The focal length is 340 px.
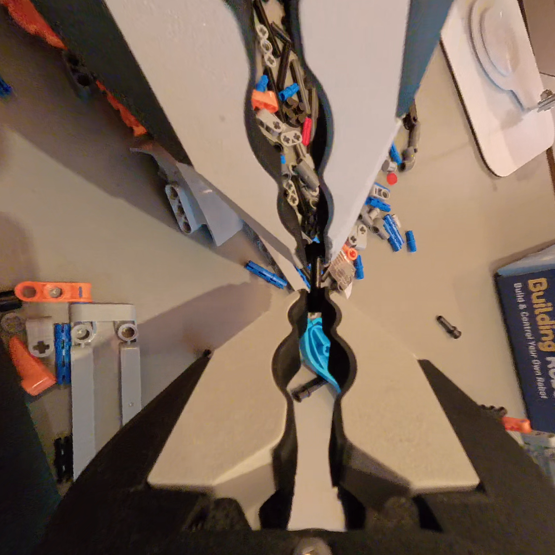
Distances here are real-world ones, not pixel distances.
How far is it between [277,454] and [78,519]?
0.116 ft

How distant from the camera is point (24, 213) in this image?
15.2cm

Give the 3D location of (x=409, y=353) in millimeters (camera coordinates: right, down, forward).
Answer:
(38, 22, 91)

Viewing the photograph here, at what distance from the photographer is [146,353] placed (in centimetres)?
15.9

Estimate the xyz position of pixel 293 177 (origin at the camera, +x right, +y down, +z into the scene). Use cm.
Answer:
(1.1, -5.6, 21.0)

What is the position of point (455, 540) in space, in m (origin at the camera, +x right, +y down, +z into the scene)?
(0.027, 0.040, 0.043)

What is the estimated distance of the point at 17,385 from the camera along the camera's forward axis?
0.133m

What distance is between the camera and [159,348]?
6.36 inches

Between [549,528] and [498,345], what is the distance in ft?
0.920

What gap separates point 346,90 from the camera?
0.094 meters

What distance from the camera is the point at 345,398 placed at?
77mm

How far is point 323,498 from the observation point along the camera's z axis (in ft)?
0.587

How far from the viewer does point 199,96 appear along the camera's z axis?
3.71 inches

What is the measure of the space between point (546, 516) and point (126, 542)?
0.071 metres

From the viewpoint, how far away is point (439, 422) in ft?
0.222

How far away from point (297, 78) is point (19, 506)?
247 mm

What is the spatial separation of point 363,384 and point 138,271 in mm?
123
